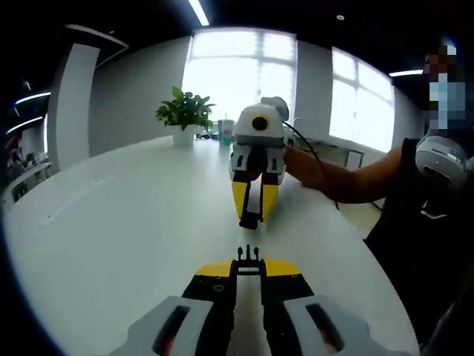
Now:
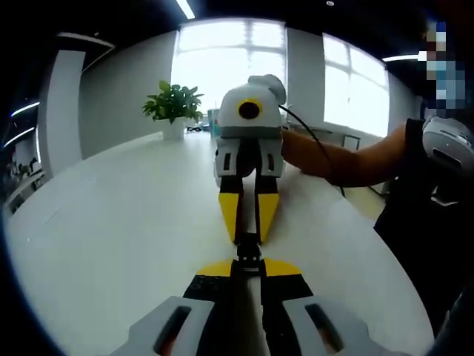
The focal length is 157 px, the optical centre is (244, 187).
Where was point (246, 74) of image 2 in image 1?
[255, 86]
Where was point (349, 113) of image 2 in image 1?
[354, 128]
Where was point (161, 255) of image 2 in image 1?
[179, 245]
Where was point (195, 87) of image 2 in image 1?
[208, 97]
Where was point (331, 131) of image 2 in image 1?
[336, 145]
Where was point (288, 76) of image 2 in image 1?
[296, 88]
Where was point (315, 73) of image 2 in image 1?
[323, 87]
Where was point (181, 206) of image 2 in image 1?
[195, 206]
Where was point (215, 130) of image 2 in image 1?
[224, 139]
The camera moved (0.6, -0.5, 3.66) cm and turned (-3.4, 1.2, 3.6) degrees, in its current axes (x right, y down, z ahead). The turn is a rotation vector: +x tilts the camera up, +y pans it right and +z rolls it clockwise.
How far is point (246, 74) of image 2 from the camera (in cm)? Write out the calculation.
In image 1: (255, 86)
Lens distortion: too large to triangulate
Depth by eye ≈ 186.6 cm
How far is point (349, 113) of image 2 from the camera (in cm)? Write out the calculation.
In image 1: (354, 128)
Lens distortion: too large to triangulate
Depth by eye ≈ 201.6 cm
